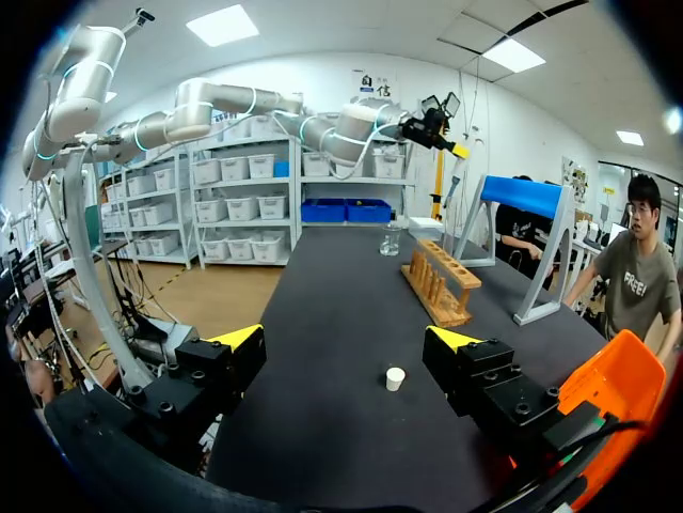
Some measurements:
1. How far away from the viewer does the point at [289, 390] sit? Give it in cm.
About 23.2 cm.
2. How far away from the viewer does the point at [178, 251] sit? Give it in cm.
About 236.7 cm.
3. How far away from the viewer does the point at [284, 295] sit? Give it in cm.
About 44.7 cm.
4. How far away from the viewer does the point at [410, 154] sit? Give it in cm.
About 220.7 cm.
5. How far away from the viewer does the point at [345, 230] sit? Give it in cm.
About 94.5 cm.
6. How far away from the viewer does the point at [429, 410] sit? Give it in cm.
About 19.7 cm.
